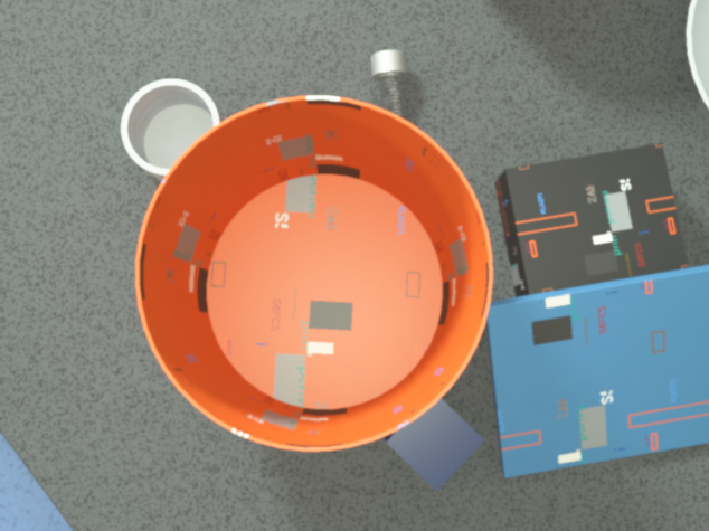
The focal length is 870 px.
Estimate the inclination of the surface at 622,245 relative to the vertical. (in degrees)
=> about 90°
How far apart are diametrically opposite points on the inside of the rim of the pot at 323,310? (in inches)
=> about 7.3 inches
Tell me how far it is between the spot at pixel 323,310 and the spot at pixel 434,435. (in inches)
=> about 4.6 inches
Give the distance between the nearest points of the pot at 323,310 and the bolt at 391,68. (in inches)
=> about 1.1 inches
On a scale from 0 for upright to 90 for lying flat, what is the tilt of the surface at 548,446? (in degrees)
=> about 63°
